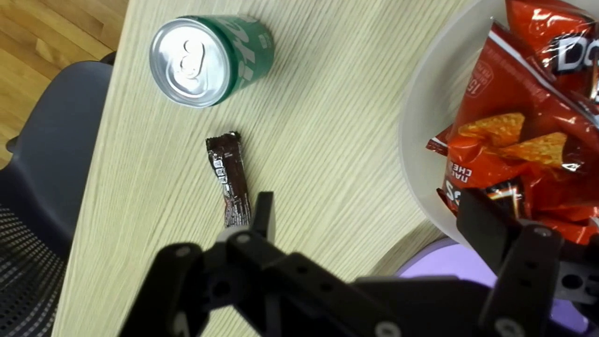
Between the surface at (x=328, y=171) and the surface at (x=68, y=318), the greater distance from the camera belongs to the surface at (x=68, y=318).
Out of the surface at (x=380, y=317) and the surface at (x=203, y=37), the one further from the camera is the surface at (x=203, y=37).
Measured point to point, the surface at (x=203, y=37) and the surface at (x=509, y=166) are 0.202 m apart.
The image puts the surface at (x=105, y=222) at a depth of 0.439 m.
